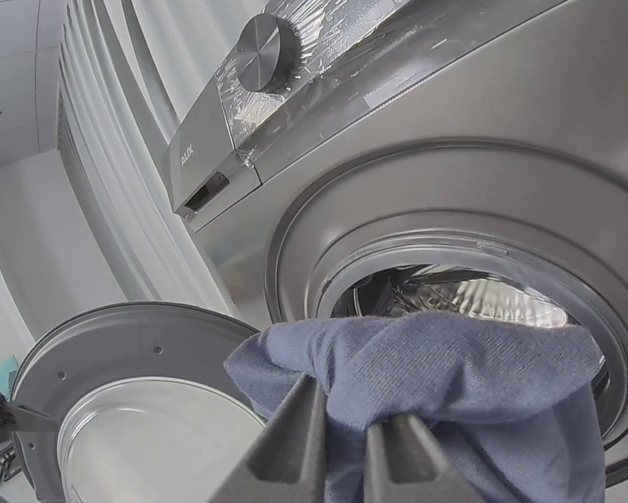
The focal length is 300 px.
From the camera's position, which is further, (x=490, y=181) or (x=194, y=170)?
(x=194, y=170)

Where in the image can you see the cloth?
(452, 379)

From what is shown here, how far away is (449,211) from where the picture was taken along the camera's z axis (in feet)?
0.629

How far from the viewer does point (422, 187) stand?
19.3 centimetres

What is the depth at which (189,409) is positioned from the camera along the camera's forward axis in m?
0.331

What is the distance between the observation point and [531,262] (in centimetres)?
16.4

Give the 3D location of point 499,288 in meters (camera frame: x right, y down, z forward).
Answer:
(0.340, 0.077, 0.497)

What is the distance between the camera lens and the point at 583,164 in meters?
0.118

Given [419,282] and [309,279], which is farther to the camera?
[419,282]

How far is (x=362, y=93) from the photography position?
172 millimetres

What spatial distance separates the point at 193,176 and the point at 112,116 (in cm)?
160.9

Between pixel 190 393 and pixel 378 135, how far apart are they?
34.9 cm

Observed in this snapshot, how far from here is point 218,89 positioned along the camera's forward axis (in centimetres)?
26.0

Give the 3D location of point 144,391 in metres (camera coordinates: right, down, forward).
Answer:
(-0.200, 0.170, 0.320)

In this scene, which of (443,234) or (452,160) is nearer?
(452,160)

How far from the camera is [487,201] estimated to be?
16.9cm

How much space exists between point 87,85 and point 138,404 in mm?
2203

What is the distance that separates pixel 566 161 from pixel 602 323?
0.377 feet
